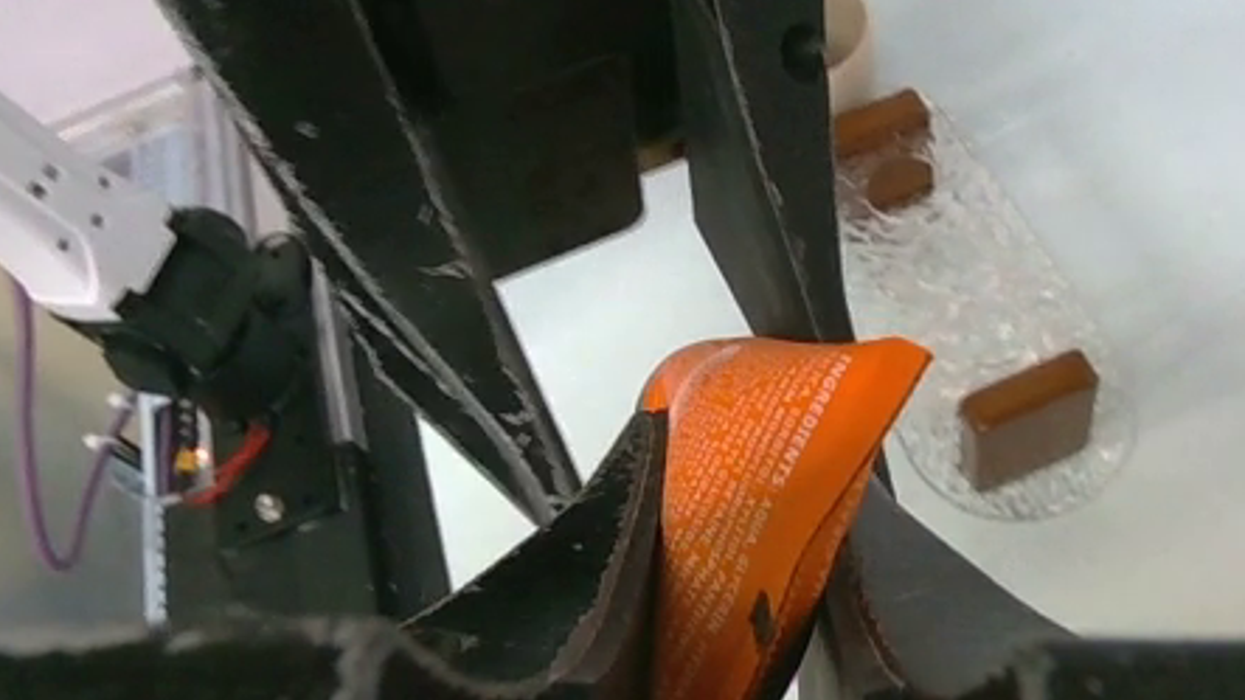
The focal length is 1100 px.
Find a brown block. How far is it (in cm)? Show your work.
Position in the image: (1030, 420)
Edges: (962, 451), (1098, 389)
Size in the image = sqrt((1098 - 962)^2 + (451 - 389)^2) = 149 px
Real size: about 6.4 cm
Depth = focal length * real size / size in the image = 1100 * 6.4 / 149 = 47.2 cm
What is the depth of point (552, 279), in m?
0.658
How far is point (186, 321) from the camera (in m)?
0.543
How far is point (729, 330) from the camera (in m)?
0.614
